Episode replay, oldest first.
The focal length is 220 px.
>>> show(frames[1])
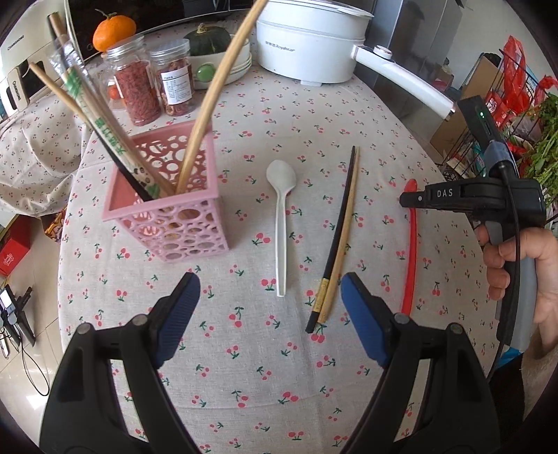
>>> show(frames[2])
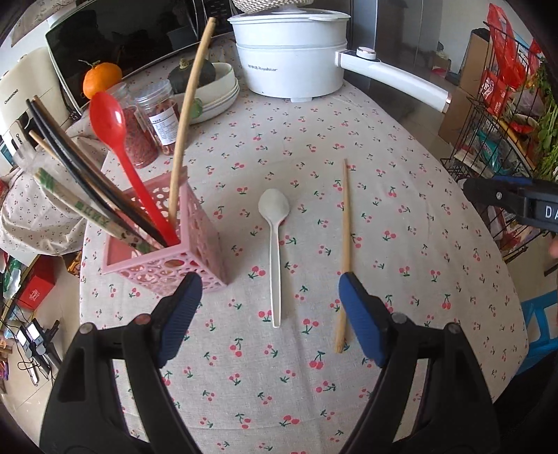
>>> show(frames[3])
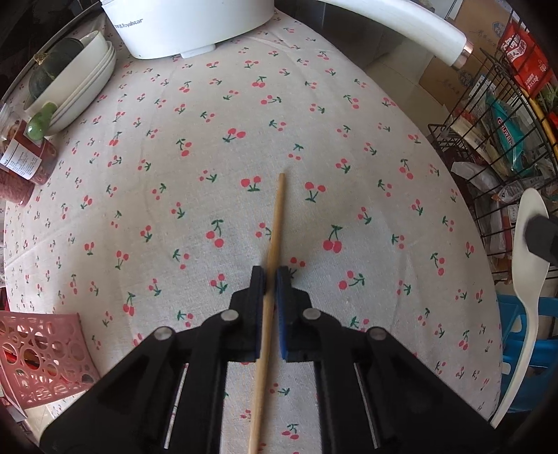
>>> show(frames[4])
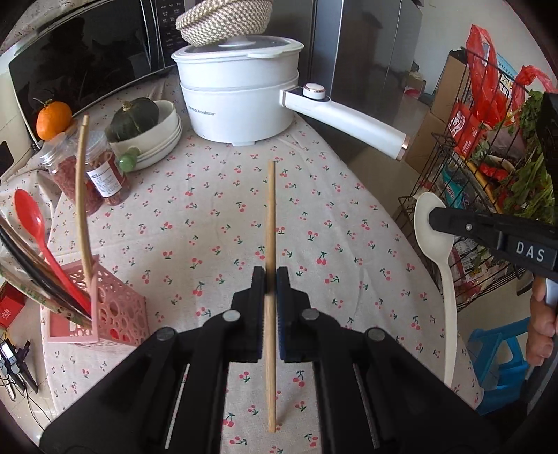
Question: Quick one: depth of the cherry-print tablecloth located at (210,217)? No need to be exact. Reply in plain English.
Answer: Approximately 29 cm.

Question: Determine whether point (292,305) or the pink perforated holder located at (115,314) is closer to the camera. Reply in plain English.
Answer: Point (292,305) is in front.

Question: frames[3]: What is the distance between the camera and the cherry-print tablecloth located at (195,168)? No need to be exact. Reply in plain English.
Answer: The depth is 15 cm.

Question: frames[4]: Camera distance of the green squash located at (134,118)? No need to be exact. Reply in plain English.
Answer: About 29 cm from the camera.

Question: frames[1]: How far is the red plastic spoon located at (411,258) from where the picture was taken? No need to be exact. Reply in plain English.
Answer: Looks like 20 cm.

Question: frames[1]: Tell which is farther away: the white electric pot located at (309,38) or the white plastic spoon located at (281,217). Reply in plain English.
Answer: My answer is the white electric pot.

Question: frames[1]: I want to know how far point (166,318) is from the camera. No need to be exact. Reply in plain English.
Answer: It's roughly 7 cm from the lens.

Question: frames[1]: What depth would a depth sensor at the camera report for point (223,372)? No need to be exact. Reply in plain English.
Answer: I'd estimate 15 cm.

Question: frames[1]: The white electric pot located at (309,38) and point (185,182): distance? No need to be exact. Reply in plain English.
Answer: The distance is about 32 cm.

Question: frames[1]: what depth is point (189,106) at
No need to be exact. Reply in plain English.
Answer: I'd say 29 cm.

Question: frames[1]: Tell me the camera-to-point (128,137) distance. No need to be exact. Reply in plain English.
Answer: 12 cm.

